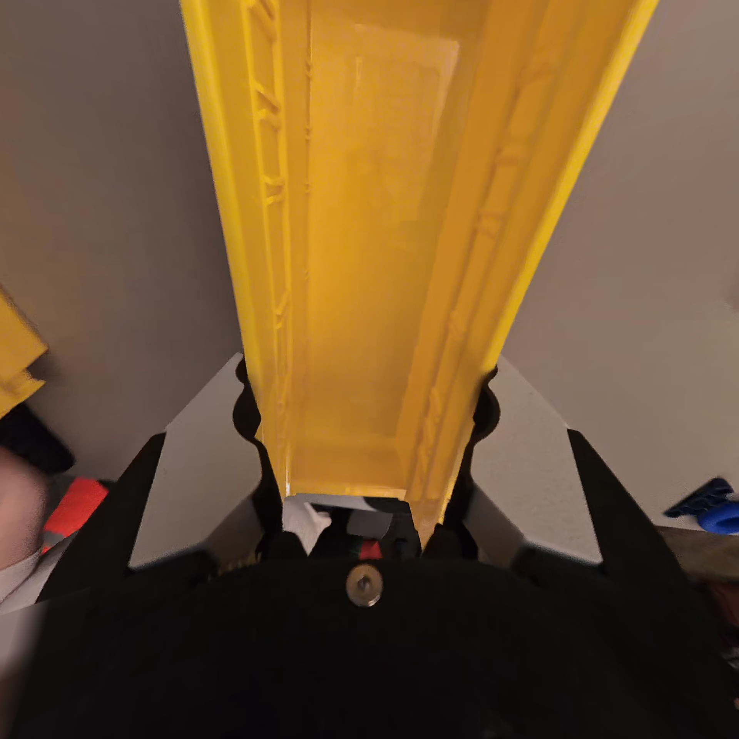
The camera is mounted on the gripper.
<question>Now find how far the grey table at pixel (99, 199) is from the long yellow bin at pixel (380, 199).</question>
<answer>0.184 metres</answer>
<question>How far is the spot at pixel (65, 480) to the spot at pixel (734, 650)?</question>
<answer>4.540 metres</answer>
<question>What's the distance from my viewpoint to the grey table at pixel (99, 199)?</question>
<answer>0.201 metres</answer>
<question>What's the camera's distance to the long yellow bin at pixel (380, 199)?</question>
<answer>0.170 metres</answer>
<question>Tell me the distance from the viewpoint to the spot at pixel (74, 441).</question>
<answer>0.384 metres</answer>
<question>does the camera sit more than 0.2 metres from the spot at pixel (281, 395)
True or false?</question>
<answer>false</answer>
